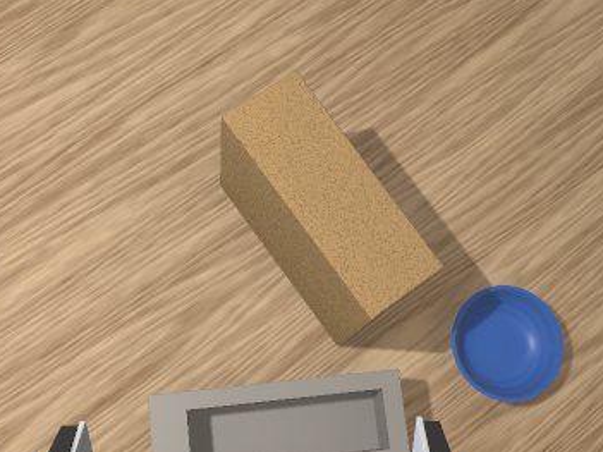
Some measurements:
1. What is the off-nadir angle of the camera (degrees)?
18
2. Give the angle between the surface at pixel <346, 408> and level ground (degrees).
0
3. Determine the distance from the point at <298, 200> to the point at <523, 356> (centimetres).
24
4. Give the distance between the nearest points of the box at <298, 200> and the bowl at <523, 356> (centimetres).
4
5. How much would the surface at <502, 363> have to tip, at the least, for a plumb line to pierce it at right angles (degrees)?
0
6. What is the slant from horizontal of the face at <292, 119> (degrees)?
0
